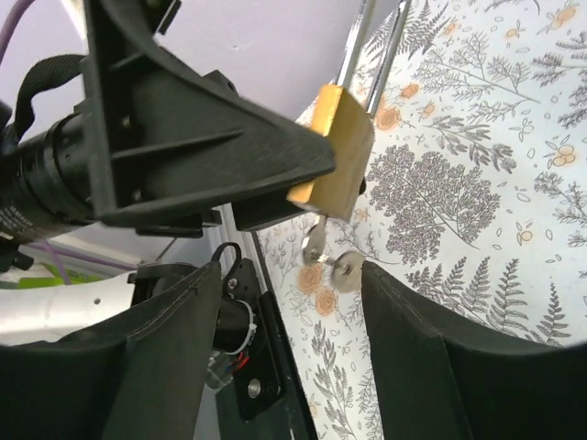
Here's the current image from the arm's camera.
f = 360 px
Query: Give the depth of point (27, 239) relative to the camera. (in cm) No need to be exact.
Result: 21 cm.
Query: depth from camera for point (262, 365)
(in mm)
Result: 400 mm.
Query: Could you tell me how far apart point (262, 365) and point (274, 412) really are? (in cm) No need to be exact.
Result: 5 cm.
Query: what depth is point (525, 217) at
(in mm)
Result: 270 mm.
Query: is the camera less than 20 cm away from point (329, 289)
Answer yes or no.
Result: No.
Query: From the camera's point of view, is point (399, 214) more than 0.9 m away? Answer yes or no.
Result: No.
